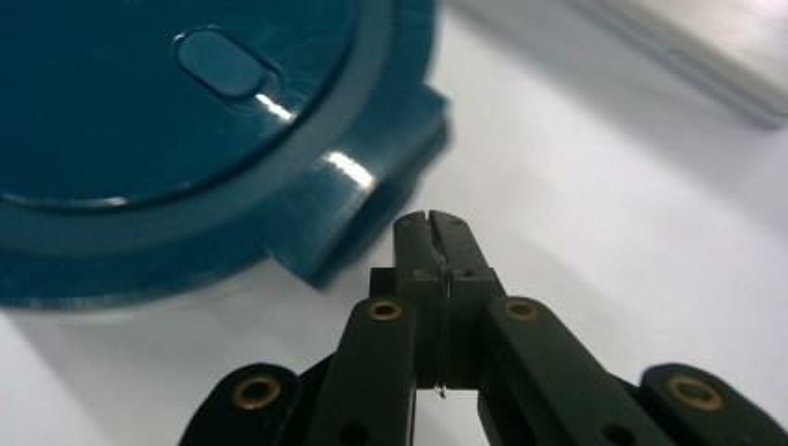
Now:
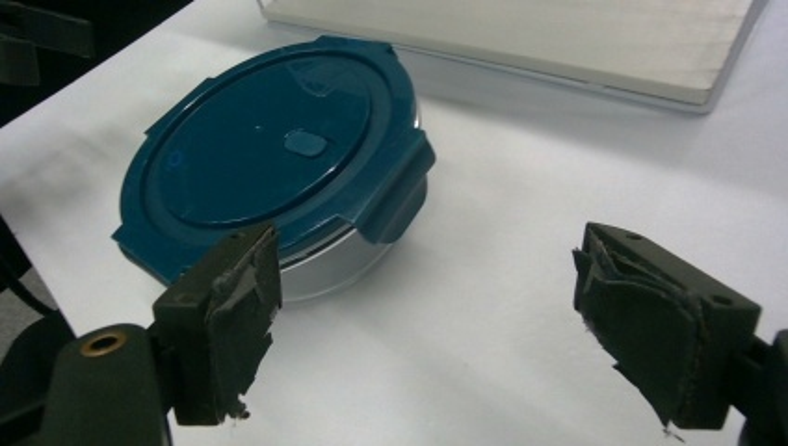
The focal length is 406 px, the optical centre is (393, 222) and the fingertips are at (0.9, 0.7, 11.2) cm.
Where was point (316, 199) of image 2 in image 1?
[231, 197]
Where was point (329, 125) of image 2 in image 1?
[272, 35]
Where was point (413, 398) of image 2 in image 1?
out of view
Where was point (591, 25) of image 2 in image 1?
out of view
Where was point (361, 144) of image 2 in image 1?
[328, 94]
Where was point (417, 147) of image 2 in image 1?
[428, 132]
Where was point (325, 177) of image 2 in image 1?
[252, 151]
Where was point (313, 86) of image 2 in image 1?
out of view
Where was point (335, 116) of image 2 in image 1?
[285, 17]
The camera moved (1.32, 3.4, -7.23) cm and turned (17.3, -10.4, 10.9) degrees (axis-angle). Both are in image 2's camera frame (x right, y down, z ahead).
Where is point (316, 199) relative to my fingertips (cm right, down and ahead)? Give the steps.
Same point in image 1: (231, 197)
Lens distortion: small
With the camera's turn undone = (231, 197) rotated by (-17.3, 10.4, -10.9) degrees = (317, 343)
Disparity in y = 343 - 199 = 144 px
Pixels from centre = 343 - 222 = 121 px
Depth = (focal length * move down - pixels from centre * move ahead) / disparity = (406 * 3.4 - 121 * (-7.23)) / 144 = (1380.4 - (-874.83)) / 144 = 2255.23 / 144 = 15.7 cm
Right of the camera = (x - centre x) * depth / focal length = (316 - 393) * 15.7 / 406 = -3.0 cm
Down from the camera = (y - centre y) * depth / focal length = (199 - 222) * 15.7 / 406 = -0.9 cm
From the fingertips = (right, down, depth) - fingertips = (-3.0, -0.9, 15.7) - (0.9, 0.7, 11.2) = (-3.9, -1.6, 4.5) cm
Between the fingers? no
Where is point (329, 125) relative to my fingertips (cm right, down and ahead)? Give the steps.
Same point in image 1: (272, 35)
Lens distortion: small
With the camera's turn undone = (272, 35) rotated by (-17.3, 10.4, -10.9) degrees = (337, 189)
Disparity in y = 189 - 125 = 64 px
Pixels from centre = 189 - 222 = -33 px
Depth = (focal length * move down - pixels from centre * move ahead) / disparity = (406 * 3.4 - (-33) * (-7.23)) / 64 = (1380.4 - 238.59) / 64 = 1141.81 / 64 = 17.8 cm
Right of the camera = (x - centre x) * depth / focal length = (329 - 393) * 17.8 / 406 = -2.8 cm
Down from the camera = (y - centre y) * depth / focal length = (125 - 222) * 17.8 / 406 = -4.3 cm
From the fingertips = (right, down, depth) - fingertips = (-2.8, -4.3, 17.8) - (0.9, 0.7, 11.2) = (-3.7, -5.0, 6.6) cm
Between the fingers? no
